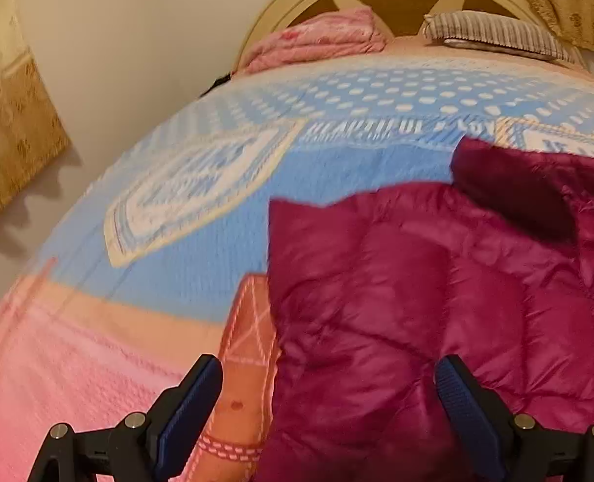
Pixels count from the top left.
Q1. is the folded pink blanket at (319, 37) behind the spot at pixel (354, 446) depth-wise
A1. Yes

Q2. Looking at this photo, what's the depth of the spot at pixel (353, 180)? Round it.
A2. 29cm

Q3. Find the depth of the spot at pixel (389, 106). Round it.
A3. 44cm

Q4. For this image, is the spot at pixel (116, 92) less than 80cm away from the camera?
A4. No

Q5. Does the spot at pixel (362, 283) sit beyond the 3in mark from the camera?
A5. Yes

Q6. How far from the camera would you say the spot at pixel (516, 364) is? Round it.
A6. 10cm

